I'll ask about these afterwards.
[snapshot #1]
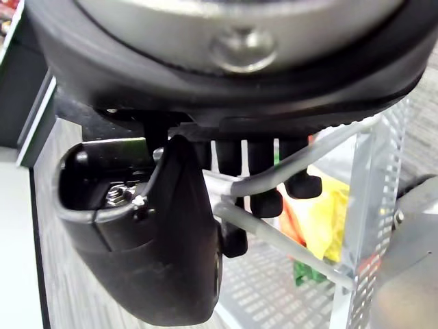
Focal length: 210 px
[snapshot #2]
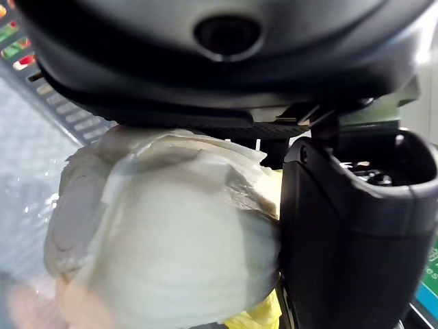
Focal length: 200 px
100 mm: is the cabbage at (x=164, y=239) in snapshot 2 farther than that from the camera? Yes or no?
No
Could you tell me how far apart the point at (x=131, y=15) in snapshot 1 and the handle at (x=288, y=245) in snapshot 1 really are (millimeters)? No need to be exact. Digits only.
136
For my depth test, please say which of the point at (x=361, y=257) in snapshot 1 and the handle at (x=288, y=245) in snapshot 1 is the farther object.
point at (x=361, y=257) in snapshot 1
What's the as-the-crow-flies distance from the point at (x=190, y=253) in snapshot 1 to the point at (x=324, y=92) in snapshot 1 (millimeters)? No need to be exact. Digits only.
60
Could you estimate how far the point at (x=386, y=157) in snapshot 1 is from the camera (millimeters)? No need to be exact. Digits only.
180
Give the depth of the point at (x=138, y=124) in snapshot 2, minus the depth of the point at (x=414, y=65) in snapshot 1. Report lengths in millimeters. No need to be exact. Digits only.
24
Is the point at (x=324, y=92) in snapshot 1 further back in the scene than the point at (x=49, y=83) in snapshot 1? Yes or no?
No
